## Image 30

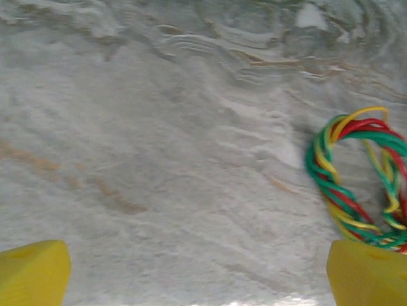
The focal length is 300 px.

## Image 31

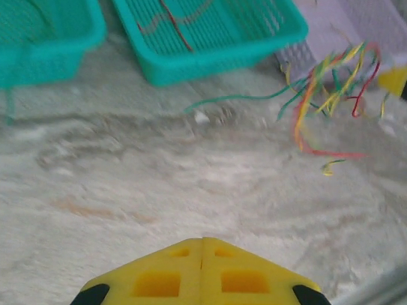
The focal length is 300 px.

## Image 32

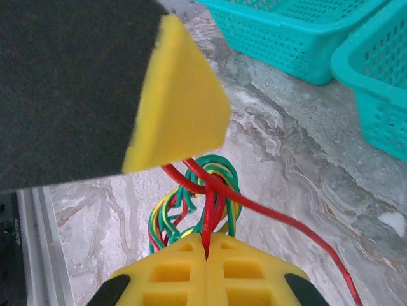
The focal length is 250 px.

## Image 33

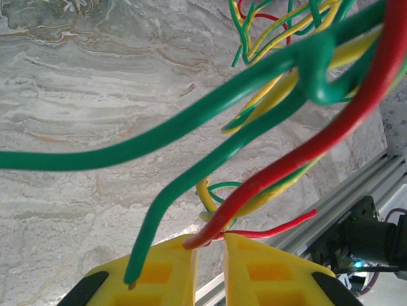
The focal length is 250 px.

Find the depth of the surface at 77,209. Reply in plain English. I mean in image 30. It's roughly 16.3 centimetres from the lens.
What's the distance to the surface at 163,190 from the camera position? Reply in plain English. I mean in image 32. 30.6 centimetres, roughly.
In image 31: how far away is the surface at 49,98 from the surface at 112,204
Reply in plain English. My estimate is 16.5 centimetres.
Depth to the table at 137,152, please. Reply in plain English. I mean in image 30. It's about 17.1 centimetres away.
